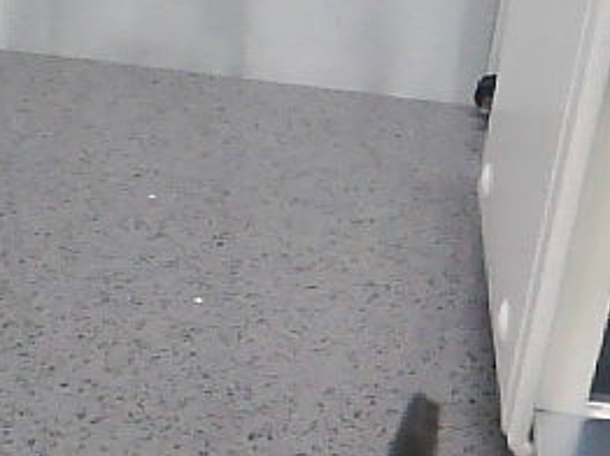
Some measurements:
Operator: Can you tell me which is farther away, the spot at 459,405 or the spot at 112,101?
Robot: the spot at 112,101
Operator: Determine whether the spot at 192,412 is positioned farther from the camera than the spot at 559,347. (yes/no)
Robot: yes
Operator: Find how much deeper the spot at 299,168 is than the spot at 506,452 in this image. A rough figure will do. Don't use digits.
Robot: twenty-one centimetres
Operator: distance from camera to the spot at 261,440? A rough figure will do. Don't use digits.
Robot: forty-three centimetres
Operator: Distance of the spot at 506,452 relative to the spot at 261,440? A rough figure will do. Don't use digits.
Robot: nine centimetres
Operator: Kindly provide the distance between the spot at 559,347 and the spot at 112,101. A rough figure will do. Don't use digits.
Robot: forty centimetres
